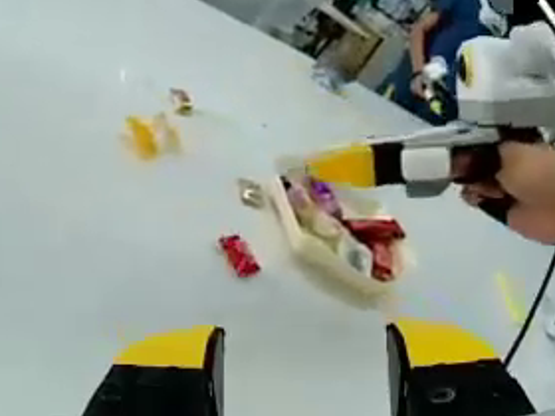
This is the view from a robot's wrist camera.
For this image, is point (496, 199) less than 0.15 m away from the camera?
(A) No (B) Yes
A
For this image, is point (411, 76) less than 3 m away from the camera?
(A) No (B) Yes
B
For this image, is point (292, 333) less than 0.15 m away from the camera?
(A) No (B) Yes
A
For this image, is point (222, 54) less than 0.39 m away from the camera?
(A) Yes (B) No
B
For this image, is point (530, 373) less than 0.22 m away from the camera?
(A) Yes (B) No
B
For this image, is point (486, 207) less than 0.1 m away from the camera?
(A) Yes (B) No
B
